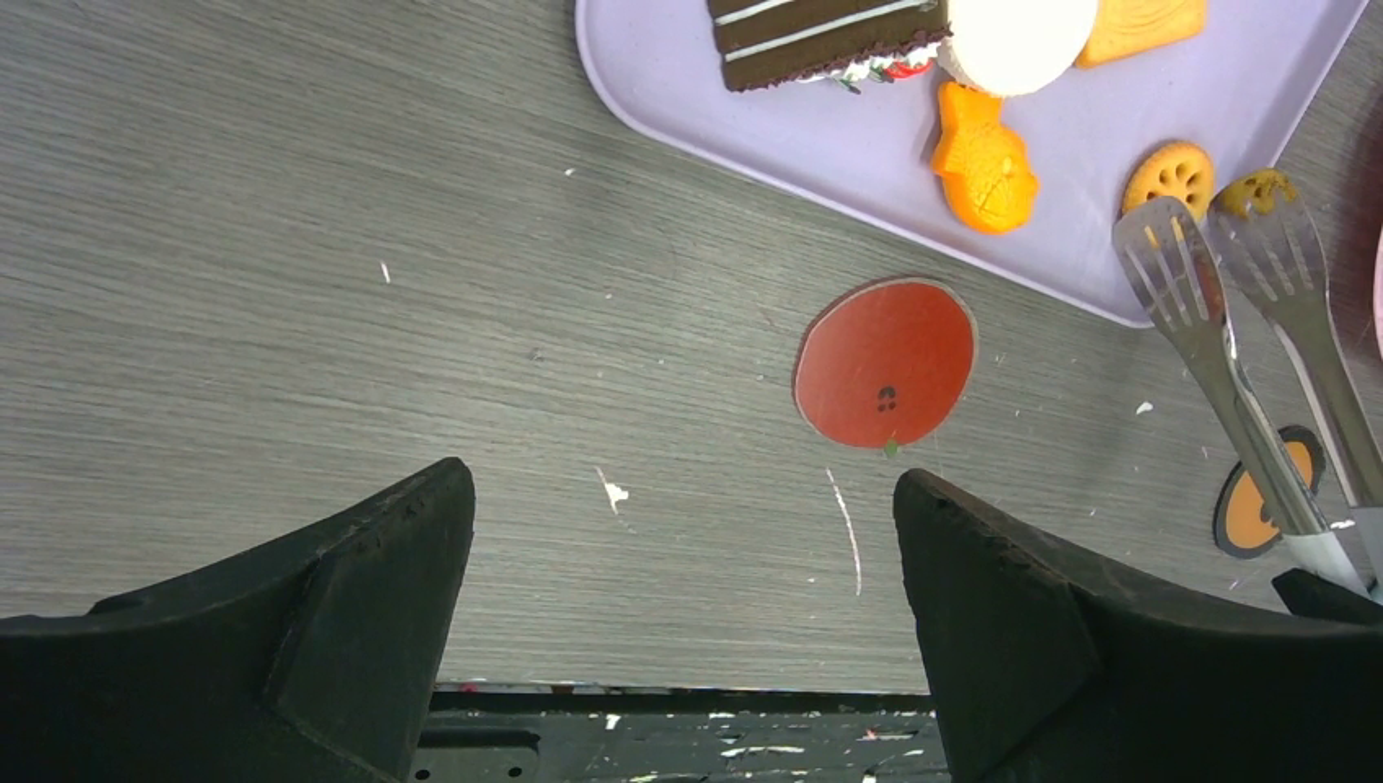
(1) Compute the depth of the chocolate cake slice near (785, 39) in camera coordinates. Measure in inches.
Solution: 8.8 inches
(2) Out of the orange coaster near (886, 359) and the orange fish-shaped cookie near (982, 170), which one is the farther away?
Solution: the orange coaster
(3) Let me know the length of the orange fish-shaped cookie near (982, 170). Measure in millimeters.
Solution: 62 millimeters
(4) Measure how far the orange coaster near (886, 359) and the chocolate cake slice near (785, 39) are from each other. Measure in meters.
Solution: 0.138 meters
